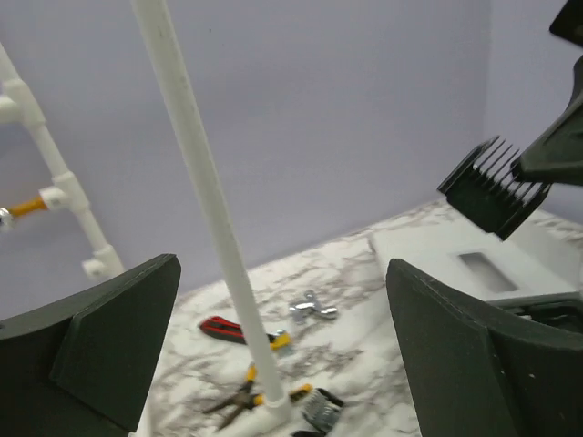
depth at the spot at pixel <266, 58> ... 667 millimeters
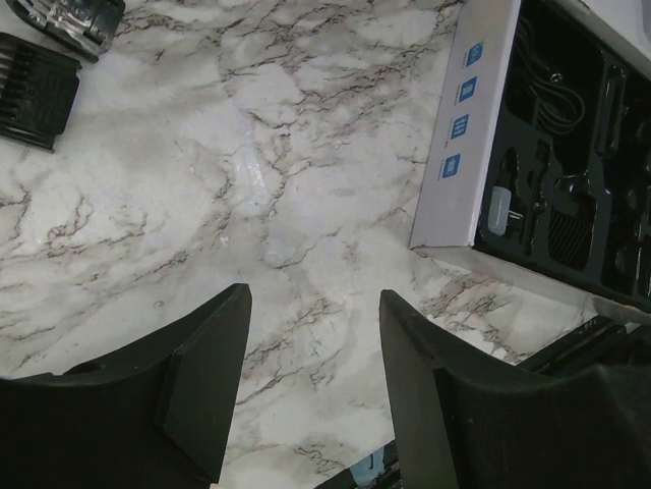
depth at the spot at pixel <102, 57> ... 216 millimeters
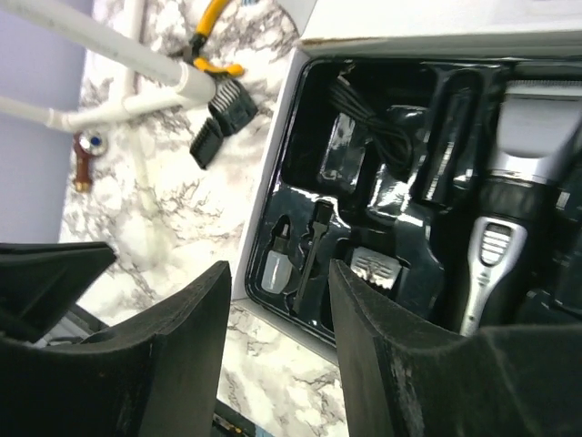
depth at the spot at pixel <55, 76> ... 674 millimeters
